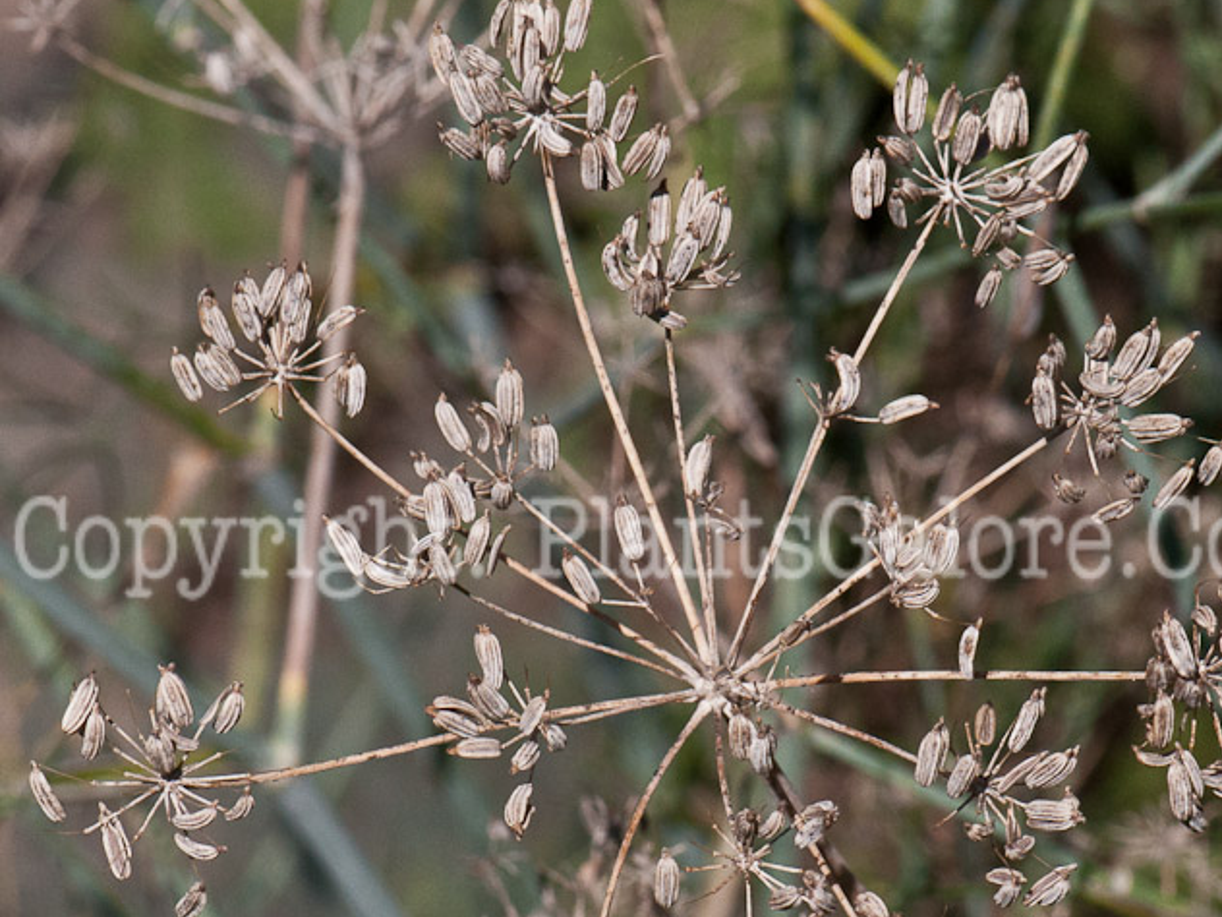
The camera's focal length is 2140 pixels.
When you look at this photo, can you tell me which of the two, point [977, 780] or the thin stalk @ [320, 482], is positioned farther away from the camera that took it?
the thin stalk @ [320, 482]

When you look at this photo, can you tell me which of the two, point [977, 362] or the brown dried stem @ [619, 413], is positioned farther away from the camera that took it?
point [977, 362]

Please report the distance between the lens and point [963, 196]. Give it in inches.
roughly 6.8 in

How far from the camera would you say point [712, 240] is (inches)?
roughly 6.8 in

How much distance lies between the brown dried stem @ [619, 413] and the thin stalk @ [320, 482], point to point (inches)?
roughly 2.2 in

Estimate the distance that separates point [963, 196] and point [712, 240]. Give it in inches.
roughly 0.8 in

